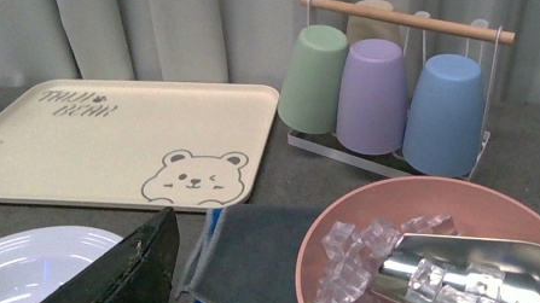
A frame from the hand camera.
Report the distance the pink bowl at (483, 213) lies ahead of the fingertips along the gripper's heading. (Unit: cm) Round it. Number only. 23
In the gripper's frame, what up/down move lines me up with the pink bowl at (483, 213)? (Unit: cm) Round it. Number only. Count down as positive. 20
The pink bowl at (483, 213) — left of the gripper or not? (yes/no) No
